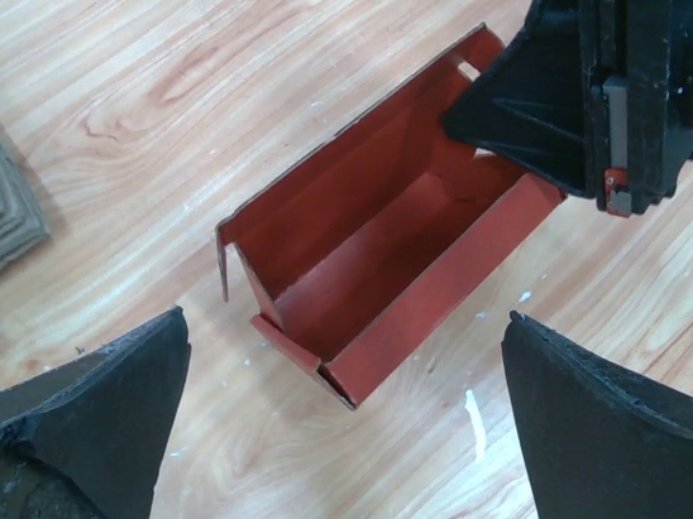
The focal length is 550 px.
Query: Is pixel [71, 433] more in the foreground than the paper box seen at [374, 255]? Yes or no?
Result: yes
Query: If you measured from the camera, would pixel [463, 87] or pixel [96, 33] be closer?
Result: pixel [463, 87]
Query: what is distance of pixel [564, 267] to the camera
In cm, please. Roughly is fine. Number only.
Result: 29
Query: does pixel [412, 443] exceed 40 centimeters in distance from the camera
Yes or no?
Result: no
